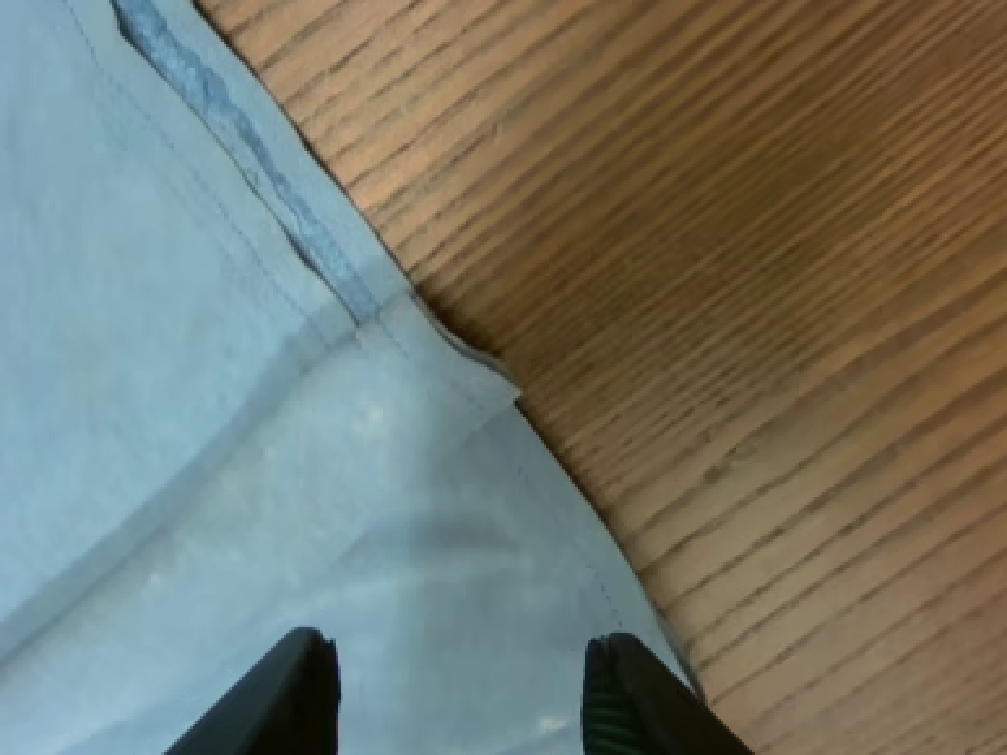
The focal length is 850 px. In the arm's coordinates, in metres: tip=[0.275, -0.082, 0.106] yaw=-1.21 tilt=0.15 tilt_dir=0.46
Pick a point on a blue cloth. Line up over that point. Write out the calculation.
Blue cloth: pixel (76, 430)
Going straight down, the gripper lands at: (468, 384)
Error right in the image ≈ -0.099 m
Error up in the image ≈ -0.015 m
Image right, in the arm's axes = (cos(yaw), sin(yaw)) = (cos(-1.21), sin(-1.21)) = (0.353, -0.936)
Image up, in the arm's axes = (-sin(yaw), cos(yaw)) = (0.936, 0.353)
Move = error right × image right + error up × image up = -0.099 × (0.353, -0.936) + (-0.015) × (0.936, 0.353) = (-0.049, 0.087) m
Target = tip + move = (0.275, -0.082) + (-0.049, 0.087) = (0.226, 0.005) m
Length of the move = √((-0.049)² + 0.087²) = 0.100 m
Lined up to begin with (within 0.02 m)? 0.100 ≥ 0.02, so no
